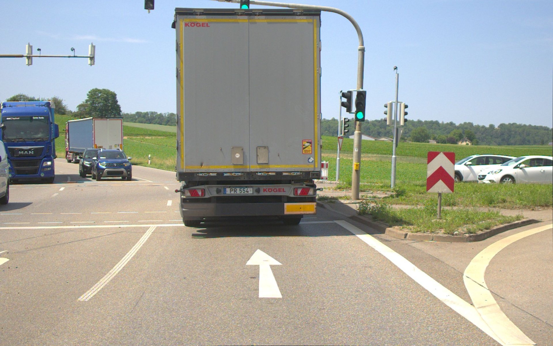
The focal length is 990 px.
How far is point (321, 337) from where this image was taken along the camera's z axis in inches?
329

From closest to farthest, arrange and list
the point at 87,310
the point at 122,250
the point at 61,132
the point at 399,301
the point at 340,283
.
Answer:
1. the point at 87,310
2. the point at 399,301
3. the point at 340,283
4. the point at 122,250
5. the point at 61,132

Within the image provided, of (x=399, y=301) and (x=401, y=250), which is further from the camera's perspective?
(x=401, y=250)

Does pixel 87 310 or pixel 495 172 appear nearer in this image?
pixel 87 310

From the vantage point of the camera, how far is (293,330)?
8.64 m

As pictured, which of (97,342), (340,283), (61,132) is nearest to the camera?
(97,342)

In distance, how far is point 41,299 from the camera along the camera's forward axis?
10115 millimetres

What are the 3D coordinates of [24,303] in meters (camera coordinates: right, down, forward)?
(-2.49, 1.33, 9.83)

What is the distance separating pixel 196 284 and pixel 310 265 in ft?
7.27

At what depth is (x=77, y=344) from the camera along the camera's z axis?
7.86 m

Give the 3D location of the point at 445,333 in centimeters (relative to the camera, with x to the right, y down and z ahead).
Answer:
(148, 141, 856)

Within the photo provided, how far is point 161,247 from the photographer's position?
1559cm

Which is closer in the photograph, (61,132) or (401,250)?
(401,250)

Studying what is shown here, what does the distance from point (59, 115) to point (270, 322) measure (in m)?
40.1

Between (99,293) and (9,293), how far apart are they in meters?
0.95

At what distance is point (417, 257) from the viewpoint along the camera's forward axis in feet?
47.2

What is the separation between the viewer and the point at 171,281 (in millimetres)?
11662

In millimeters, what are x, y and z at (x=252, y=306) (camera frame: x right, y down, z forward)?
(-225, 1370, 9947)

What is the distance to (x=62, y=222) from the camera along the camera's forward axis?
69.3 ft

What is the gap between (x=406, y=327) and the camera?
8860 millimetres

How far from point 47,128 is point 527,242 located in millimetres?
36062

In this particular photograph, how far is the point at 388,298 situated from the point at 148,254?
504cm

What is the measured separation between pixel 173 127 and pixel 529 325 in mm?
8811
